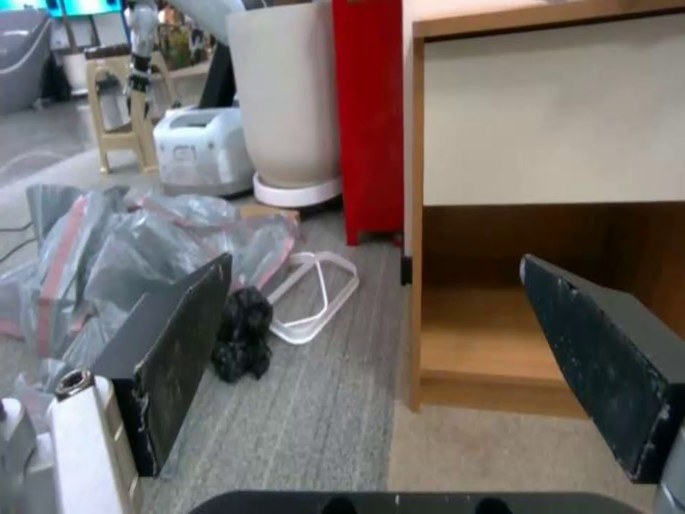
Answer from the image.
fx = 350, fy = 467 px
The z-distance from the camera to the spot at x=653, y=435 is 74 mm.
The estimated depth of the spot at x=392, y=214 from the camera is 981 mm.
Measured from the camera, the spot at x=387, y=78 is 846 mm away.
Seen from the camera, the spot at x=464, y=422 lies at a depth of 554 mm.
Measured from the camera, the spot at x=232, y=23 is 1009 mm away.
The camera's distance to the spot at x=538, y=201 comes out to 418 mm.
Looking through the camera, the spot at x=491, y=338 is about 585 mm away.
